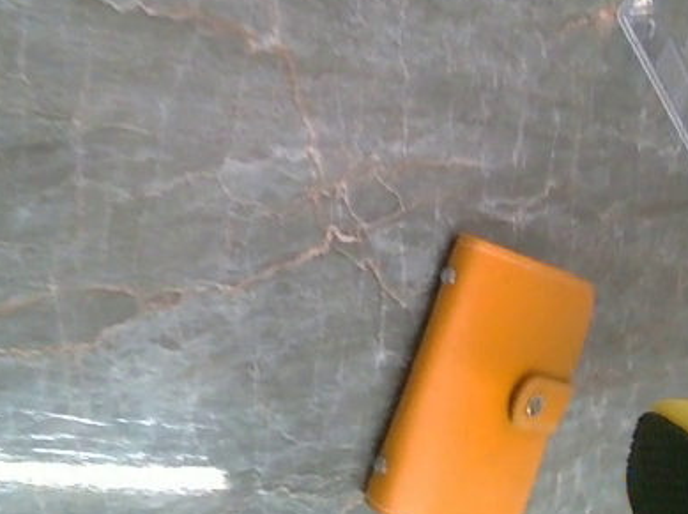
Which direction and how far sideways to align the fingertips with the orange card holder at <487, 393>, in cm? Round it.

7 to the right

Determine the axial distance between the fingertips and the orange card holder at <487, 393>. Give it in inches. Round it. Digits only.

5

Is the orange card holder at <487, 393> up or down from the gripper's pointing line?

down

